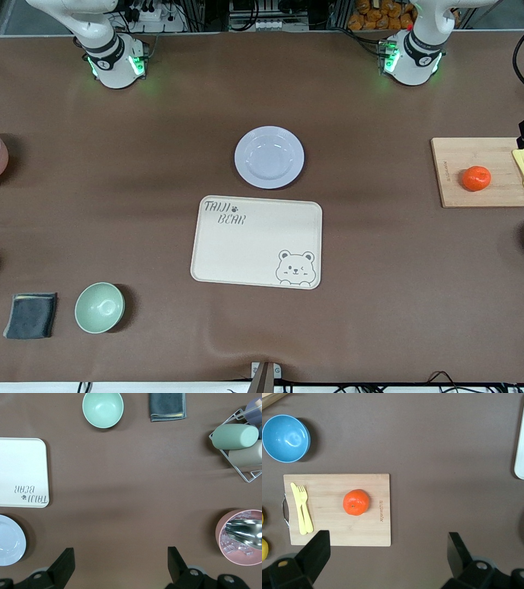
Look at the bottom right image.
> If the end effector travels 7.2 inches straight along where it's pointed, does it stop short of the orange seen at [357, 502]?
Yes
